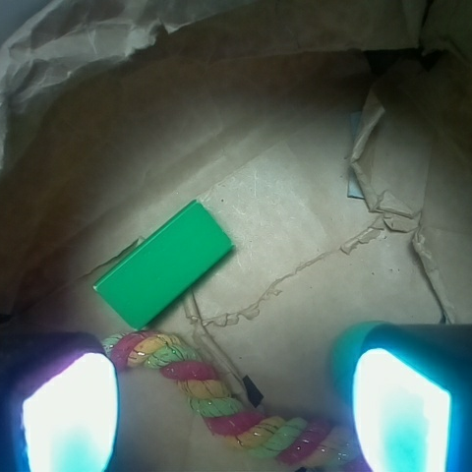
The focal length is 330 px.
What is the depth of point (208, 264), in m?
0.16
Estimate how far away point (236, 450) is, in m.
0.15
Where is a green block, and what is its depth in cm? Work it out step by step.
Pixel: (141, 285)
Endpoints: (114, 309), (214, 221)
Apparent span = √((214 − 114)² + (309 − 221)²) = 133 px
True span ≈ 6.3 cm
Distance = focal length × true span / apparent span = 330 × 6.3 / 133 = 15.6 cm
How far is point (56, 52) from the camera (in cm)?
9.3
